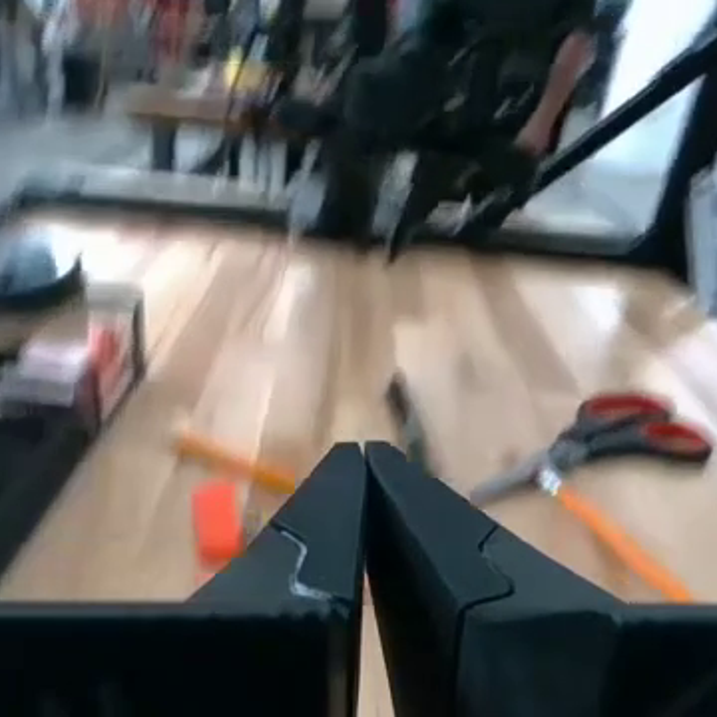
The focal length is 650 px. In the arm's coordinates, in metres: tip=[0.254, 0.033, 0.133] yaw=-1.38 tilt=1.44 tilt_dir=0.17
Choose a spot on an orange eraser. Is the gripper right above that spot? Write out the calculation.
Orange eraser: pixel (216, 498)
Going straight down, the gripper lands: below the image
Offset right in the image: about -0.049 m
Offset up in the image: about 0.164 m
Image right, in the arm's axes = (cos(yaw), sin(yaw)) = (cos(-1.38), sin(-1.38)) = (0.190, -0.982)
Image up, in the arm's axes = (-sin(yaw), cos(yaw)) = (0.982, 0.190)
Move = offset right * image right + offset up * image up = -0.049 * (0.190, -0.982) + 0.164 * (0.982, 0.190) = (0.152, 0.079) m
New position = tip + move = (0.254, 0.033) + (0.152, 0.079) = (0.406, 0.112) m
Distance to move = sqrt(0.152^2 + 0.079^2) = 0.171 m
Lined up (within 0.02 m)? 0.171 >= 0.02, so no
